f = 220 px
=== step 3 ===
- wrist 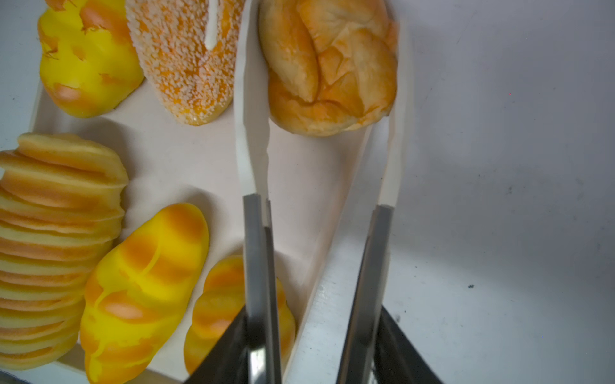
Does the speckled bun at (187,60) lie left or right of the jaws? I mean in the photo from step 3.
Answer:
My answer: left.
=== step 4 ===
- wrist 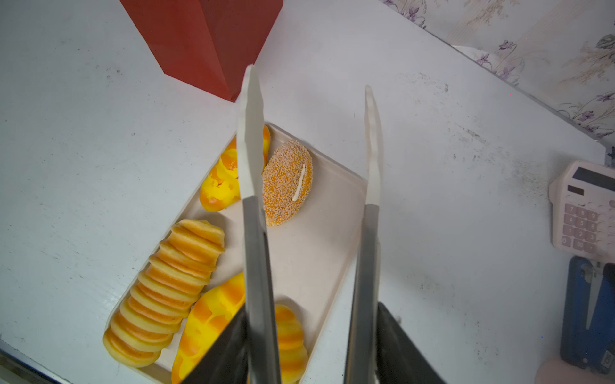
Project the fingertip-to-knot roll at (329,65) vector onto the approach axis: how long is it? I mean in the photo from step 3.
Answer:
Estimated 5.7 centimetres.
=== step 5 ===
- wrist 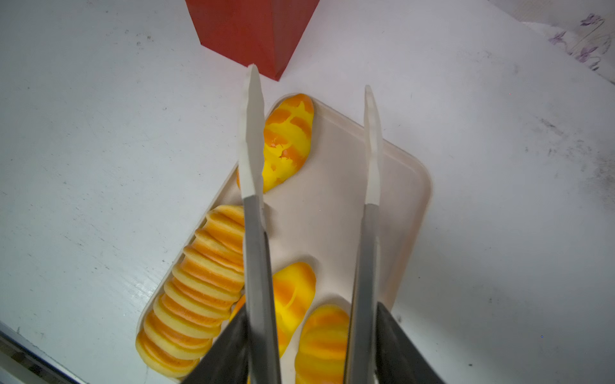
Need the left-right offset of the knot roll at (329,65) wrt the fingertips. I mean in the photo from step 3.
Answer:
Approximately 0.9 centimetres right.
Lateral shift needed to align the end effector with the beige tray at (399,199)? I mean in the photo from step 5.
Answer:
11.3 centimetres right, more or less.
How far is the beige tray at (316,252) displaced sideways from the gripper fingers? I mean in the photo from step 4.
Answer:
Estimate: 0.9 centimetres right.
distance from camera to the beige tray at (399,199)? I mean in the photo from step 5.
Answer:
27.5 centimetres from the camera.
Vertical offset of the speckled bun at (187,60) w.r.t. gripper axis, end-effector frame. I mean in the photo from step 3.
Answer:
Should be 9.5 centimetres up.
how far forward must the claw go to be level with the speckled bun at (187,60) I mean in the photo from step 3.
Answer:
Approx. 7.0 centimetres.
